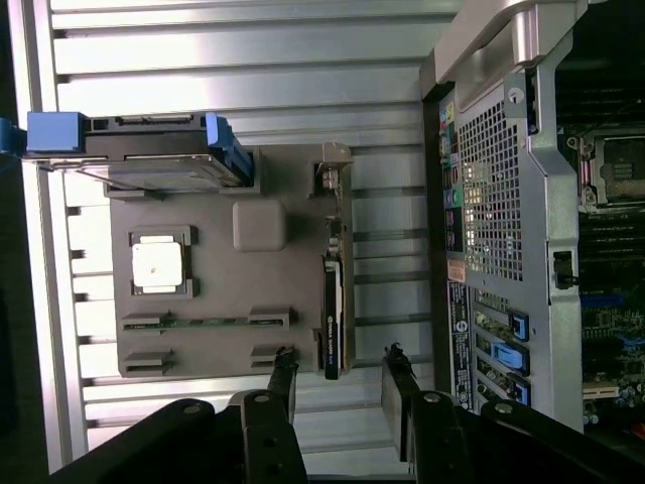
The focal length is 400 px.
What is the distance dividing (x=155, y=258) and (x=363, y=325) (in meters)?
0.20

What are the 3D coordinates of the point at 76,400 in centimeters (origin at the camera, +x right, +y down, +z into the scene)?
(-23.0, 14.5, 36.8)

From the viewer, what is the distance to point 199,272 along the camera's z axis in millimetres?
360

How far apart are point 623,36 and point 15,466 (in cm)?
181.7

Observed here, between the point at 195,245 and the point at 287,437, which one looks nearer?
the point at 287,437

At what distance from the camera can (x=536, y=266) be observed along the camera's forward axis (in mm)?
215

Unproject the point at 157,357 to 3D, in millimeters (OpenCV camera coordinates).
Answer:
(-143, 97, 344)

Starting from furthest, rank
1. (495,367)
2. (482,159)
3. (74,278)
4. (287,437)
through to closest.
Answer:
(74,278) → (495,367) → (482,159) → (287,437)

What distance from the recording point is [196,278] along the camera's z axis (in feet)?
1.18

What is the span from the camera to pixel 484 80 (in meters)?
0.28

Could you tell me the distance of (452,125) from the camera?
324 millimetres

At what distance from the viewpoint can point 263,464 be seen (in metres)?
0.08

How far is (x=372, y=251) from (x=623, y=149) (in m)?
0.24

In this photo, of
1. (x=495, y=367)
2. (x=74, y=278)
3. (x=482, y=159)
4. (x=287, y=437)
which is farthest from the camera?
(x=74, y=278)

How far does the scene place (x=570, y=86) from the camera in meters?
0.35

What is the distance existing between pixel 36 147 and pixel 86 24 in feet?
0.75

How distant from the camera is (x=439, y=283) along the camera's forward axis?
35.7 cm

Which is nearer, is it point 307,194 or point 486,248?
point 486,248

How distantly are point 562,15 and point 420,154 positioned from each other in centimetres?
17.2

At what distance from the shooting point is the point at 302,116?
36.5cm

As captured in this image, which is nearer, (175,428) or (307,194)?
(175,428)

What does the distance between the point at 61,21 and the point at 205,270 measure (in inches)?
10.33

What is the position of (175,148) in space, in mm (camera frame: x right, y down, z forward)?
(-77, -52, 209)
